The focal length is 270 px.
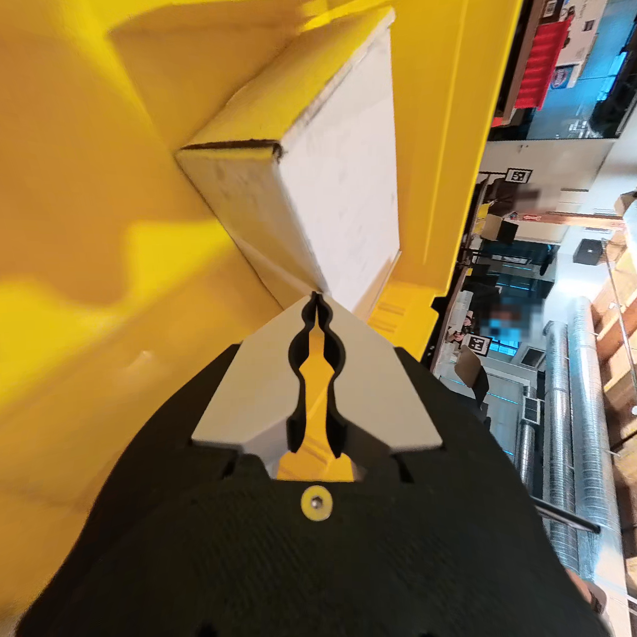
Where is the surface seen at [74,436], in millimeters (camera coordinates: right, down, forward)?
(-99, 48, 108)

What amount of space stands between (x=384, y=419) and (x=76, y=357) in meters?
0.114

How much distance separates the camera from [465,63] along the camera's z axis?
0.152 meters

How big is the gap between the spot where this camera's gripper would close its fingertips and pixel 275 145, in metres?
0.080

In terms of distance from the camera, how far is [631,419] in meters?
3.927

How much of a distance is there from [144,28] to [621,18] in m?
7.830

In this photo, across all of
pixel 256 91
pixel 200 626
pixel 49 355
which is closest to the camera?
pixel 200 626

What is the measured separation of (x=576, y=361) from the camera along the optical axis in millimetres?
4874

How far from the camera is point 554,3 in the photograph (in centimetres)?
106.2

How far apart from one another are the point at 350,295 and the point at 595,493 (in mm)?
5208

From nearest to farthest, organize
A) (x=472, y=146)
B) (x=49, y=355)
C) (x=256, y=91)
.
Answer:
1. (x=49, y=355)
2. (x=256, y=91)
3. (x=472, y=146)

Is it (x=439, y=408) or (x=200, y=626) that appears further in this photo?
(x=439, y=408)

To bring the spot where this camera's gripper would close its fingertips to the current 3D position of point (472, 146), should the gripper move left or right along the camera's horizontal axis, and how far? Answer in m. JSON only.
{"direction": "right", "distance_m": 0.102}

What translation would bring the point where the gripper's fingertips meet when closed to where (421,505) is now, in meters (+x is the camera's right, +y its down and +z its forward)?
(0.019, 0.049, -0.103)

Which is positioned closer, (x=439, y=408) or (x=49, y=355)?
(x=439, y=408)

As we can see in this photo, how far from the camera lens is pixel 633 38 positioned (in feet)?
13.992

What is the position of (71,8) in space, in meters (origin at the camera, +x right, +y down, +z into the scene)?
(-0.072, -0.090, 0.077)

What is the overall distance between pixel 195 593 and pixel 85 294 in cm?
10.2

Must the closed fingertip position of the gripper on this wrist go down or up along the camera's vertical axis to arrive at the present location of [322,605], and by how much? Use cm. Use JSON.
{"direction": "down", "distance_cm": 5.6}

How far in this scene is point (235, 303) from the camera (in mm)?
162

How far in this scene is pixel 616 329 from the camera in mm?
4766

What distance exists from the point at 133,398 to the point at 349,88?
0.161 metres

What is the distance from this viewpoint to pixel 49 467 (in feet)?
0.339

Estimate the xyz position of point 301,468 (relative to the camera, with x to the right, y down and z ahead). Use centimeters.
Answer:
(-1.0, 9.0, 16.1)

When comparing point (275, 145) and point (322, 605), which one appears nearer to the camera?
point (322, 605)

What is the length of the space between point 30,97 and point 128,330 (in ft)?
0.257

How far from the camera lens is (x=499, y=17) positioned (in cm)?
13.7
